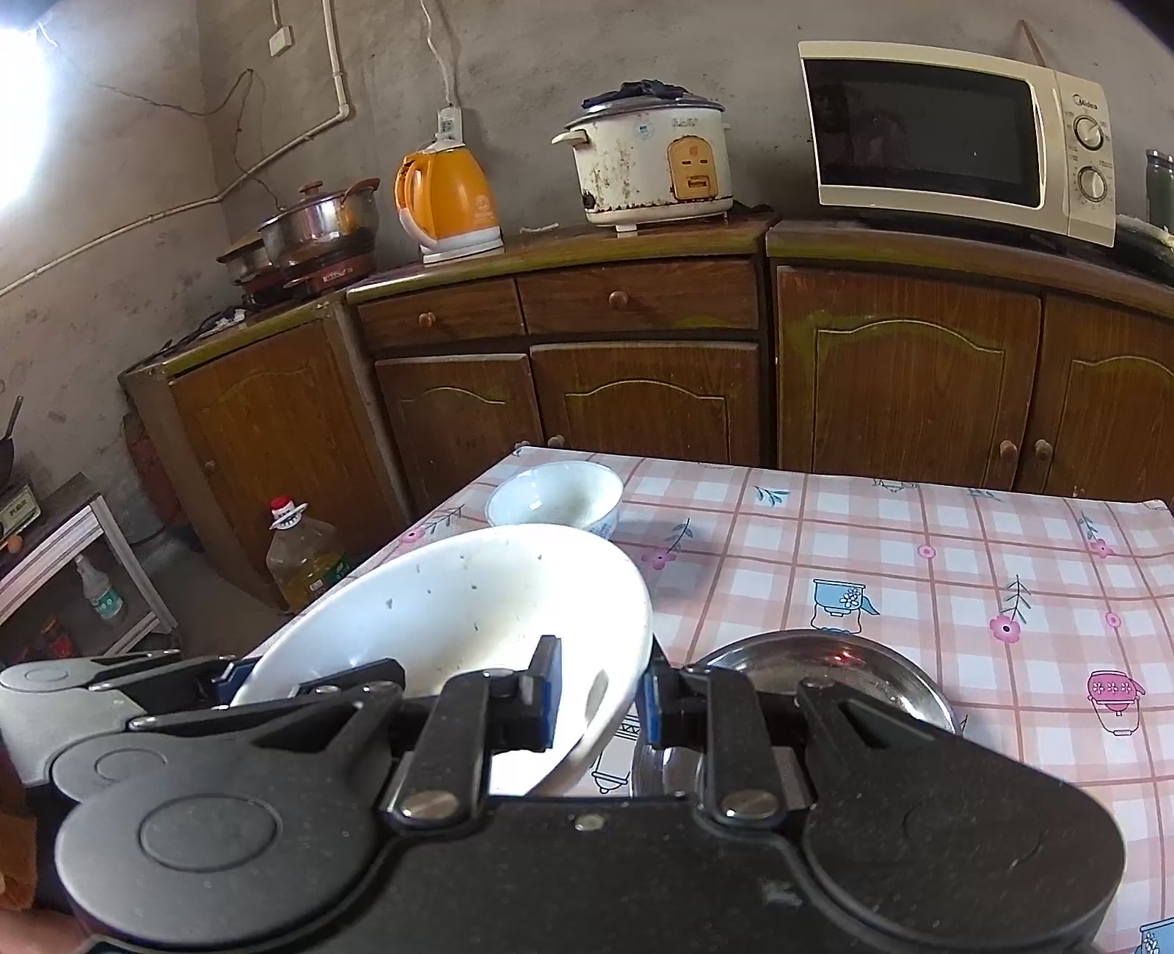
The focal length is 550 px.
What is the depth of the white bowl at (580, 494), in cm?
54.1
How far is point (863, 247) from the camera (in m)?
0.543
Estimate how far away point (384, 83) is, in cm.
107.2
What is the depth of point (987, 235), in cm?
52.4
